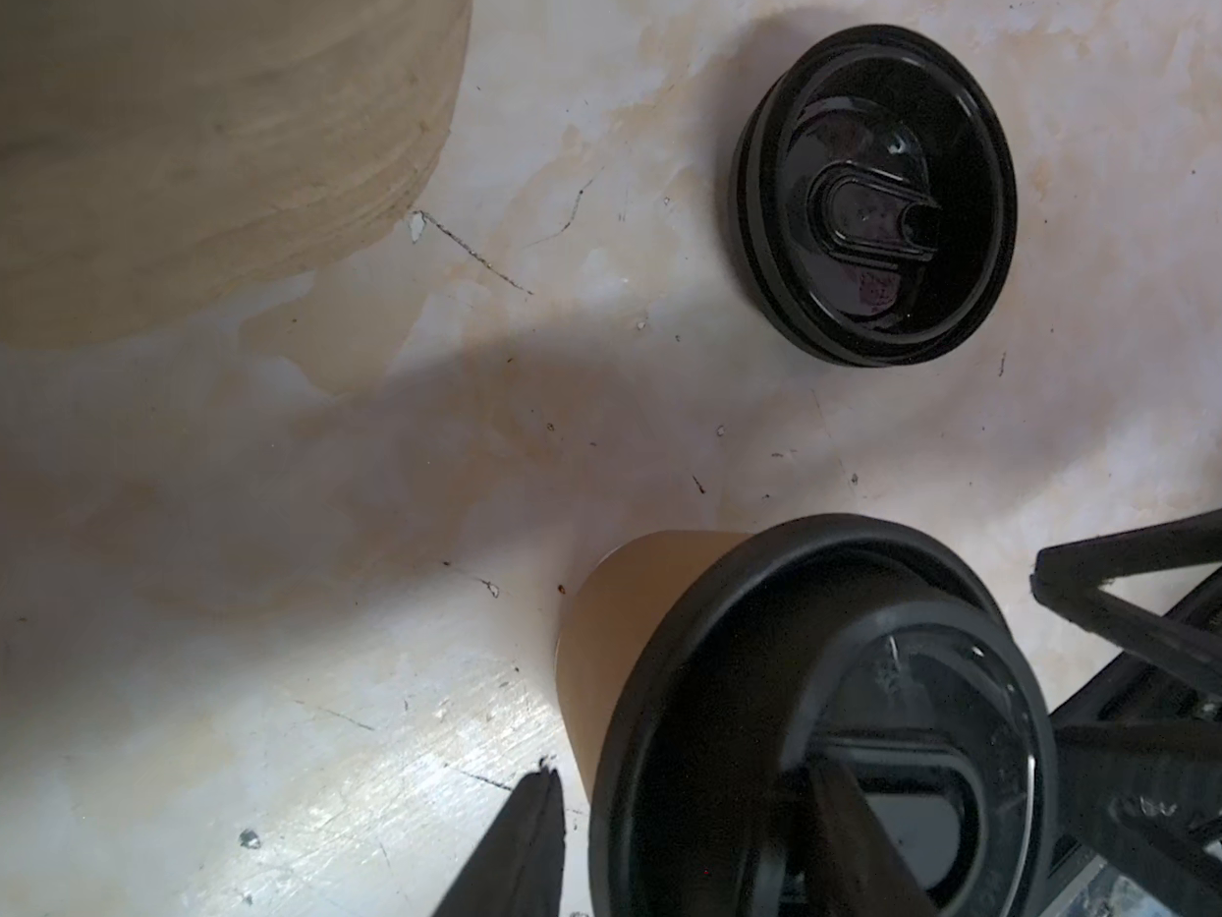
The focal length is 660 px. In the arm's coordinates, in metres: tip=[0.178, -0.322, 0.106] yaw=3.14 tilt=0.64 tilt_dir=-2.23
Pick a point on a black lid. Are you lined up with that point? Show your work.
Black lid: at (694, 691)
Spot straight below the gripper: (675, 812)
Gap right in the picture ≈ 0.006 m
Gap up in the picture ≈ 0.014 m
Picture right, in the arm's axes = (cos(yaw), sin(yaw)) = (cos(3.14), sin(3.14)) = (-1.000, 0.002)
Picture up, in the arm's axes = (-sin(yaw), cos(yaw)) = (-0.002, -1.000)
Move = gap right * picture right + gap up * picture up = 0.006 * (-1.000, 0.002) + 0.014 * (-0.002, -1.000) = (-0.006, -0.014) m
New position = tip + move = (0.178, -0.322) + (-0.006, -0.014) = (0.172, -0.336) m
Distance to move = sqrt((-0.006)^2 + (-0.014)^2) = 0.015 m
Lined up (within 0.02 m)? 0.015 < 0.02, so yes
